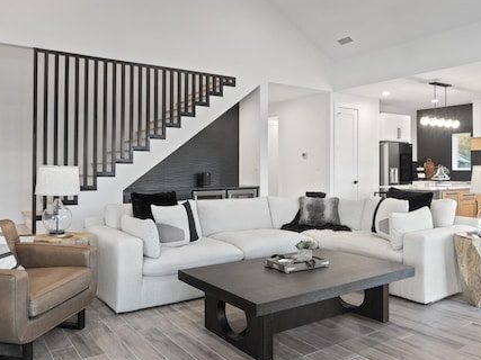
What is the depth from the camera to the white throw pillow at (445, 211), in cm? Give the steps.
Opposite edges: (443, 198), (443, 227)
True size across the line of sight ≈ 28.5 cm
Size in the image = 227 − 198 = 29 px
Focal length ≈ 420 px
Depth = focal length × true size / size in the image = 420 × 28.5 / 29 = 412.8 cm
